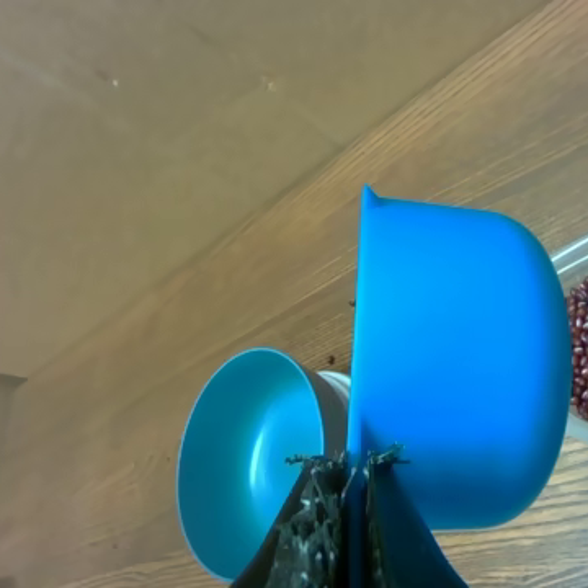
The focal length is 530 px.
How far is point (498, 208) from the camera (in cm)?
44.2
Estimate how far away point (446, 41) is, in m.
0.502
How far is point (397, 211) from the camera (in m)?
0.115
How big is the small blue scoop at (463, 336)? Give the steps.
True size ≈ 6.7 cm
Edges: (452, 527), (471, 209)
Apparent size = √((471 - 452)² + (527 - 209)²) = 319 px
